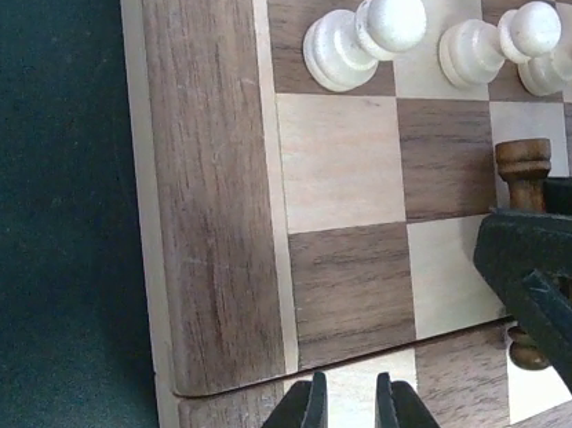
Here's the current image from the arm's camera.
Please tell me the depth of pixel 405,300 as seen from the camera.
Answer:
125 mm
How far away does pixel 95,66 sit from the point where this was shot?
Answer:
122 mm
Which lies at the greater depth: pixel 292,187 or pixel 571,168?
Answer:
Pixel 571,168
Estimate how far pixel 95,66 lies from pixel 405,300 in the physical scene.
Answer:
86 mm
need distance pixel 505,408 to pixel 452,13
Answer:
104 mm
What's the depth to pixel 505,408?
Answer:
138 mm
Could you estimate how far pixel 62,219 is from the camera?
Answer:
119 mm
